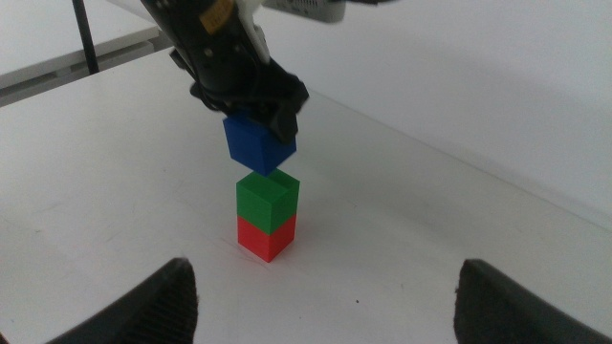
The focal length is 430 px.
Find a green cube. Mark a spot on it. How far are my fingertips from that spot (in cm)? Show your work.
Where the fingertips would meet: at (326, 290), depth: about 11.9 cm
Green cube: at (266, 194), depth: about 46.4 cm
Ahead = object depth - fingertip depth = 46.4 - 11.9 = 34.5 cm
Right of the fingertips: about -4.3 cm
Down from the fingertips: about -1.0 cm
Distance = sqrt(ahead^2 + right^2 + down^2) = sqrt(34.5^2 + (-4.3)^2 + (-1.0)^2) = 34.8 cm
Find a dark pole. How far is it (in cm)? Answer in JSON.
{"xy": [83, 17], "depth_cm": 80.4}
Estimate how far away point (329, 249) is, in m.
0.544
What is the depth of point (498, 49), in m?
0.611
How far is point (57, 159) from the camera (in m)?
0.617
